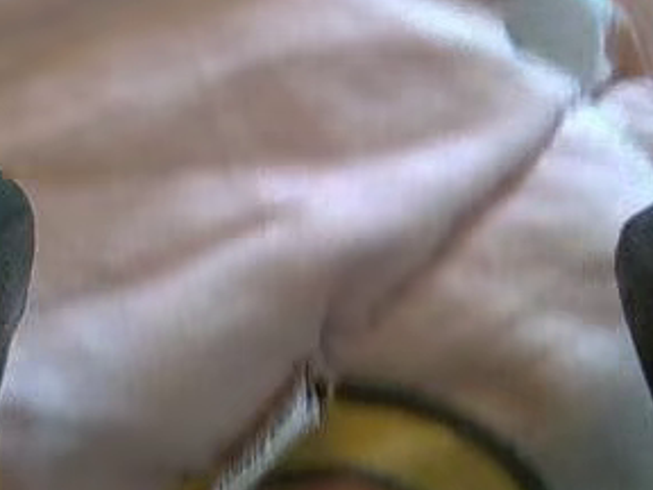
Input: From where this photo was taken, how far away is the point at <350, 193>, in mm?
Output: 142 millimeters
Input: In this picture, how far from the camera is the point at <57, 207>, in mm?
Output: 141 millimeters
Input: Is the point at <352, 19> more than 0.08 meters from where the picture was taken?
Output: yep
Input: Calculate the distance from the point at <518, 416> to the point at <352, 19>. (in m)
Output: 0.070 meters
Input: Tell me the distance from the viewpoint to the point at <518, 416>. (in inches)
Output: 5.7 inches
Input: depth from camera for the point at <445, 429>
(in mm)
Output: 144 millimeters
